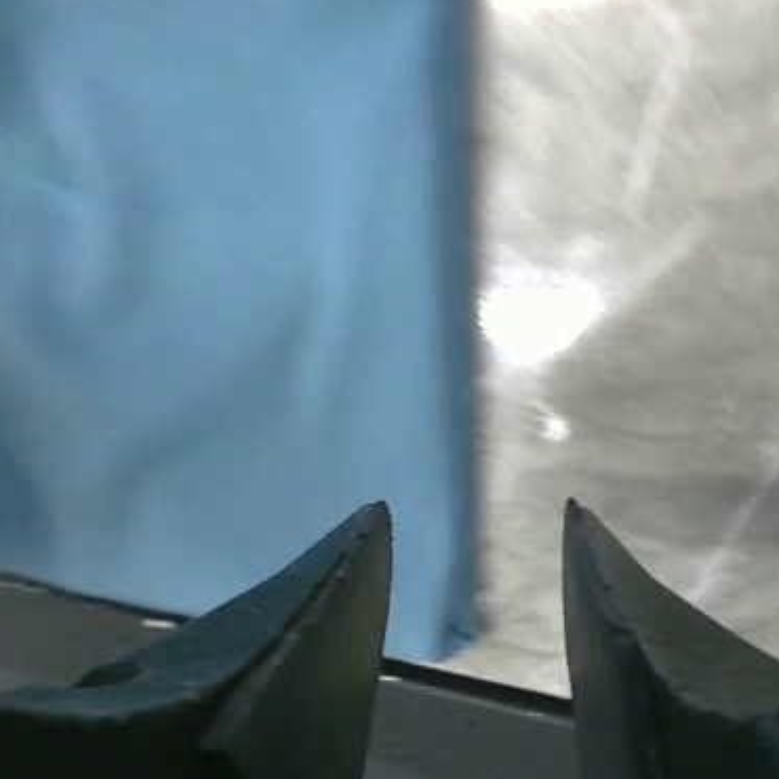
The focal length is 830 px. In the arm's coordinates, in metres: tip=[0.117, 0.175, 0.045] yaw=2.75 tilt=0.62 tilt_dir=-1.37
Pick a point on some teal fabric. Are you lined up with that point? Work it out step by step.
Teal fabric: pixel (142, 167)
Spot straight below the gripper: (550, 445)
Gap right in the image ≈ -0.105 m
Gap up in the image ≈ 0.058 m
Image right, in the arm's axes = (cos(yaw), sin(yaw)) = (cos(2.75), sin(2.75)) = (-0.924, 0.382)
Image up, in the arm's axes = (-sin(yaw), cos(yaw)) = (-0.382, -0.924)
Move = gap right * image right + gap up * image up = -0.105 * (-0.924, 0.382) + 0.058 * (-0.382, -0.924) = (0.075, -0.094) m
New position = tip + move = (0.117, 0.175) + (0.075, -0.094) = (0.192, 0.081) m
Distance to move = sqrt(0.075^2 + (-0.094)^2) = 0.120 m
Lined up (within 0.02 m)? 0.120 >= 0.02, so no
